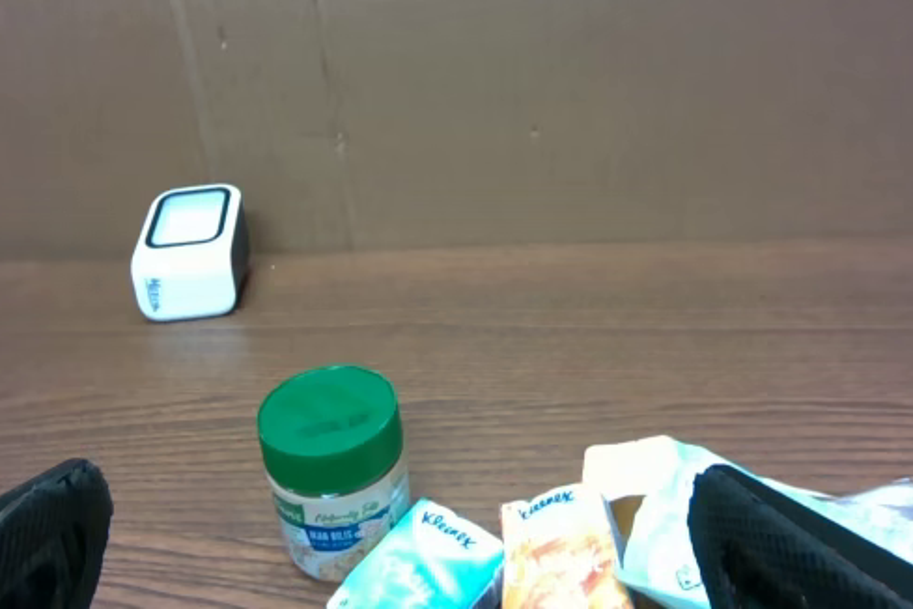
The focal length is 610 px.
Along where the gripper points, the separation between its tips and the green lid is 15 centimeters.
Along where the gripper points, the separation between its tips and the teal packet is 11 centimeters.
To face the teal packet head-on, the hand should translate 1 centimeter to the right and 15 centimeters down.
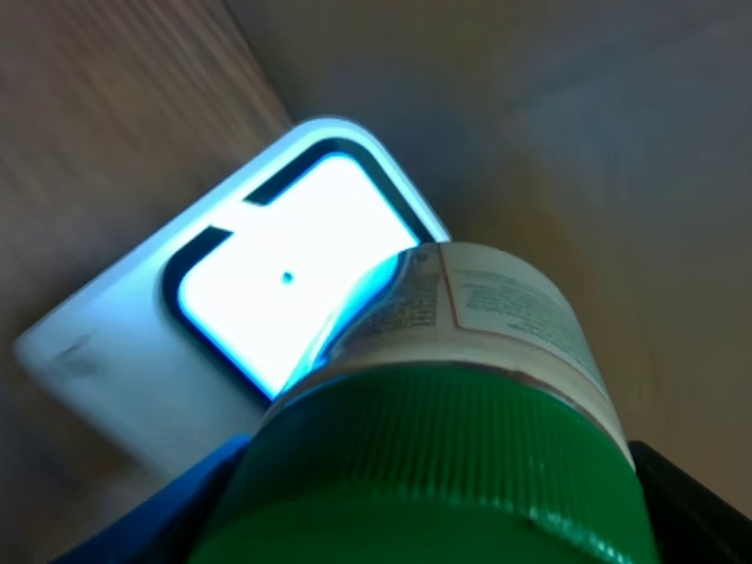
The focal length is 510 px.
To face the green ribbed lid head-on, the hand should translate 0 centimeters to the left and 3 centimeters up.
